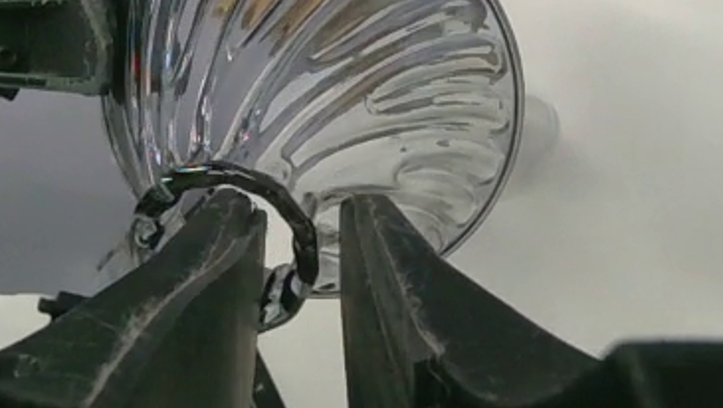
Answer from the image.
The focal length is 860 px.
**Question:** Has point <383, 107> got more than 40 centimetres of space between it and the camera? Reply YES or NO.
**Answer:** NO.

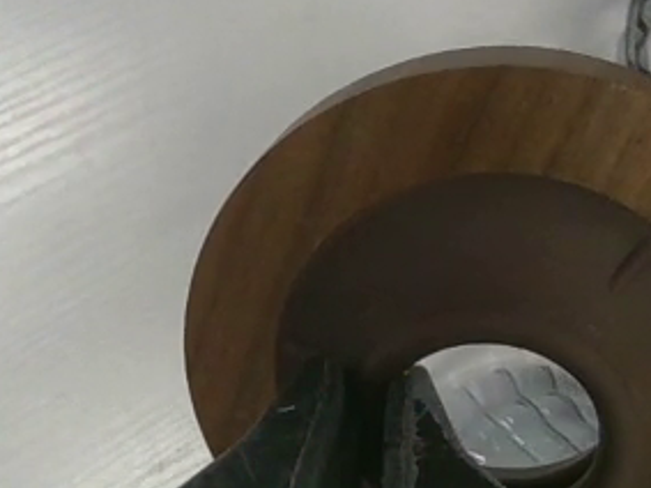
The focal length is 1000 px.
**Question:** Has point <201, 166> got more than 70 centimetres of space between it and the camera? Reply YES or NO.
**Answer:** NO.

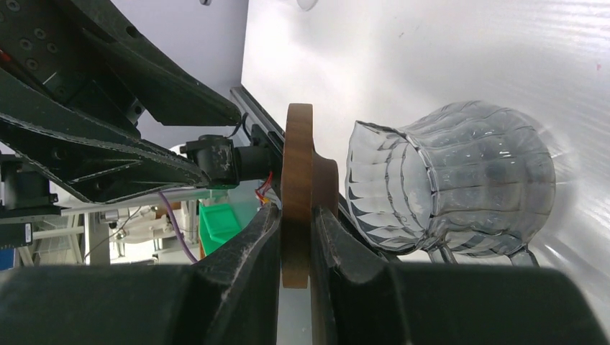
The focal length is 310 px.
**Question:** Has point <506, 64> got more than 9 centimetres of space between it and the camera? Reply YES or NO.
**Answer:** YES.

